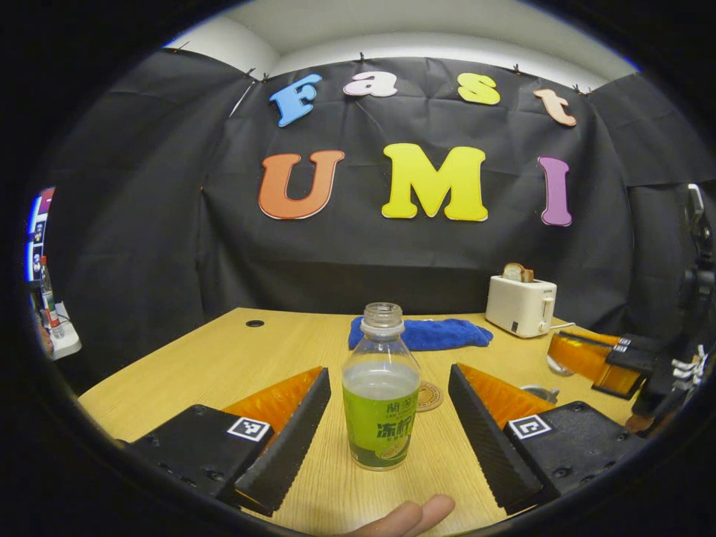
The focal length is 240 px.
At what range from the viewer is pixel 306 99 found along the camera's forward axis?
0.702m

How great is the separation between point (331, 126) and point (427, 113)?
13.47 inches

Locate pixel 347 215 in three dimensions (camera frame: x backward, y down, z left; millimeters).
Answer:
(-687, -180, 32)

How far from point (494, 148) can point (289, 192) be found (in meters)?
0.713

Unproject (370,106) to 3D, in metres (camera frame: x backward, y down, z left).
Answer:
(-0.659, -0.662, -0.021)

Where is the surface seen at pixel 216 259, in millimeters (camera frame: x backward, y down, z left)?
(-746, -36, 514)

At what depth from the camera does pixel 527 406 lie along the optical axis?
7.2 centimetres

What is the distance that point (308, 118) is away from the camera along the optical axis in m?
0.706

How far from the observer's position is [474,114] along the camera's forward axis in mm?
605

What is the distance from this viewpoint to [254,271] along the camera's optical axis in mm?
735

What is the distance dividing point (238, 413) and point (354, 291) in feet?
2.056

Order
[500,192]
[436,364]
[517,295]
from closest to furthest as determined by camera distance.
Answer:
[436,364] → [517,295] → [500,192]

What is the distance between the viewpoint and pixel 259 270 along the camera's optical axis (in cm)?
73.2

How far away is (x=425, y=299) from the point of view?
27.26 inches

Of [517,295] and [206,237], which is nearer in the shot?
[517,295]

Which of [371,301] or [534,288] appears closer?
[534,288]

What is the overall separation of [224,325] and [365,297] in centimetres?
42.3

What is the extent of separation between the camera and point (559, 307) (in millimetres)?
566

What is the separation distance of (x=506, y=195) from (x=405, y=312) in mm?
545

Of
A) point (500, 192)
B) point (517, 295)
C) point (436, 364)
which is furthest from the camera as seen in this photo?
point (500, 192)

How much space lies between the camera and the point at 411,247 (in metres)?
0.668

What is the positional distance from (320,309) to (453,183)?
0.613 meters

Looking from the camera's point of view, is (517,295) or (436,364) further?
(517,295)
